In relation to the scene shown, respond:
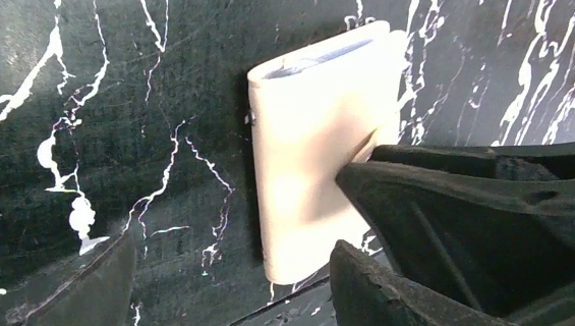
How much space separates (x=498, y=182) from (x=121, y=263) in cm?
12.0

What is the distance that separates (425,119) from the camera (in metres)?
0.26

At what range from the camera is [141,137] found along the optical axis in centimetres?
14.4

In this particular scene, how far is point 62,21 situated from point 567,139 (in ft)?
1.58

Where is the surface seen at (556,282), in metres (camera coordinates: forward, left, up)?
(0.133, -0.076, -0.035)

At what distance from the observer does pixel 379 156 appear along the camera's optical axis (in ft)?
0.66

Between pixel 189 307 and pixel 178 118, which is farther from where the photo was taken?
pixel 189 307

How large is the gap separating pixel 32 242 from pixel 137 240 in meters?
0.04

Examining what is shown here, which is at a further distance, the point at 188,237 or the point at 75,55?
the point at 188,237

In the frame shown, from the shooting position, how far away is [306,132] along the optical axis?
6.82 inches

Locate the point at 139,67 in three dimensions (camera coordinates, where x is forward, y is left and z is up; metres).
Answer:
(0.133, 0.046, 0.029)

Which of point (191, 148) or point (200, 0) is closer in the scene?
point (200, 0)

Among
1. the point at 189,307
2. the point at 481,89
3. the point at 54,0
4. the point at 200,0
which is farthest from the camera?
the point at 481,89

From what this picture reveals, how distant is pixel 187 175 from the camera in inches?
6.45

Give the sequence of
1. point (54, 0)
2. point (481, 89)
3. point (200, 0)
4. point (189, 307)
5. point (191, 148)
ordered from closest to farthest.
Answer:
point (54, 0) < point (200, 0) < point (191, 148) < point (189, 307) < point (481, 89)

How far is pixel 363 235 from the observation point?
0.27 meters

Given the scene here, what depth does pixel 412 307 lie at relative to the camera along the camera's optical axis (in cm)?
8.4

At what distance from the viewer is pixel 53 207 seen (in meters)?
0.13

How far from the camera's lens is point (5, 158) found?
0.12m

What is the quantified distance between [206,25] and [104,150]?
0.05 m

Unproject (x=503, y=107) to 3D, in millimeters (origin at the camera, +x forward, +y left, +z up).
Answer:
(328, -149, 38)

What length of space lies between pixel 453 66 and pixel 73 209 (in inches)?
8.38

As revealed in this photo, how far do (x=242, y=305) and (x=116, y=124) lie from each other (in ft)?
0.42
